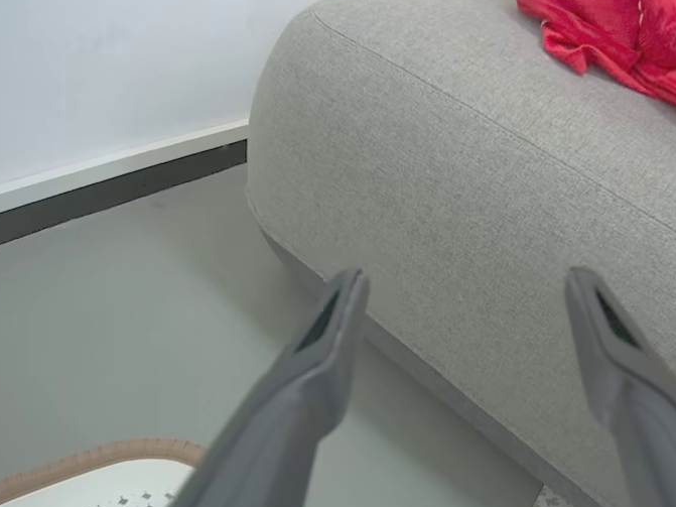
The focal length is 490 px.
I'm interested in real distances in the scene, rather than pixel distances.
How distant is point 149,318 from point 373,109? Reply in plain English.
roughly 34.5 cm
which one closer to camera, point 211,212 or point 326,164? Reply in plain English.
I'd say point 326,164.
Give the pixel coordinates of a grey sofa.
563,193
